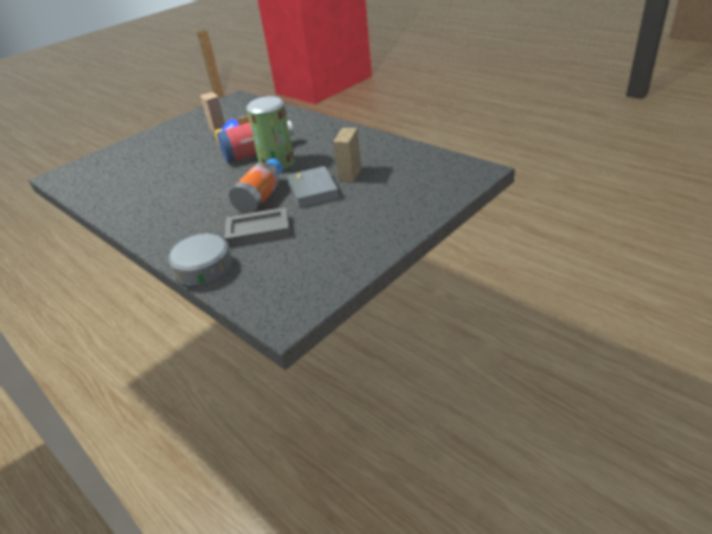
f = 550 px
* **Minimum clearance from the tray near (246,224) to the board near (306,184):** 2.8 cm
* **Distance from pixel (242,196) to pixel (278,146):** 14.6 cm
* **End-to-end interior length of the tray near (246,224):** 7.9 cm
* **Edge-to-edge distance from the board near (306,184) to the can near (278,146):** 5.2 cm
